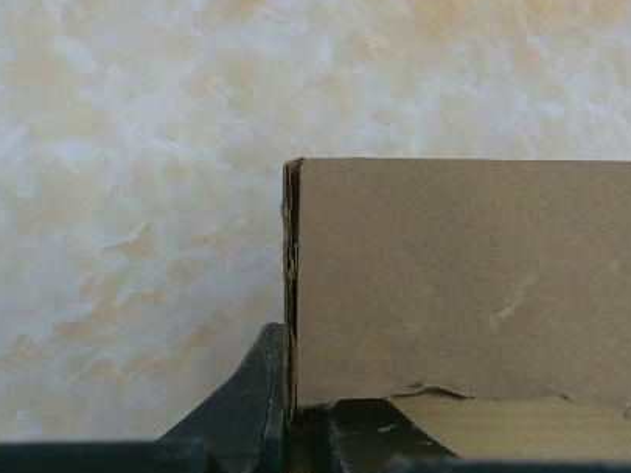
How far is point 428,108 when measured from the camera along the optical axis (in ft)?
1.361

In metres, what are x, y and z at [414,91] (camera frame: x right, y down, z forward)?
(0.066, -0.098, 0.414)

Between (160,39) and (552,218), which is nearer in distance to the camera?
(552,218)

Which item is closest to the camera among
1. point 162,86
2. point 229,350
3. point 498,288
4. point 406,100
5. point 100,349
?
point 498,288

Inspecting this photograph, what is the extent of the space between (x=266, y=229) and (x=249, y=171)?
34mm

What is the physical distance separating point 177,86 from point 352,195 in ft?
0.841

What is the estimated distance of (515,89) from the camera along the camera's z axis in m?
0.459

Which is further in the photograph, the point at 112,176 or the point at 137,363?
the point at 112,176

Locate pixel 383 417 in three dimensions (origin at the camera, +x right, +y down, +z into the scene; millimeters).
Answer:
(10, 26, 88)

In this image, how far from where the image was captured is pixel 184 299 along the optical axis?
30.2 centimetres

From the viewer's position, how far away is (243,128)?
348 mm

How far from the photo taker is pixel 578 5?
0.529m

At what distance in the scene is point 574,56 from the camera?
1.650 feet

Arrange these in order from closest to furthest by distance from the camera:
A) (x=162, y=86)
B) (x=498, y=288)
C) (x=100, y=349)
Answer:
(x=498, y=288) → (x=100, y=349) → (x=162, y=86)

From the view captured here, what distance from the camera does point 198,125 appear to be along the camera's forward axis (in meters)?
0.336

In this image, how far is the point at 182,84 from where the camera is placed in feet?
1.117

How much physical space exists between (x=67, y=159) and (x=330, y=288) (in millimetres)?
241

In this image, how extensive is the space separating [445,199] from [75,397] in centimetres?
22.0

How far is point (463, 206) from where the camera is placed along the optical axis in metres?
0.107

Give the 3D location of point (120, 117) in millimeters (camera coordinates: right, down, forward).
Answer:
(-103, -62, 319)

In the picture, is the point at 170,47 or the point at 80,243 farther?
the point at 170,47

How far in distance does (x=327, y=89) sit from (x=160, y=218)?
0.140 metres

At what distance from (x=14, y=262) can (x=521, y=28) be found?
0.406 m
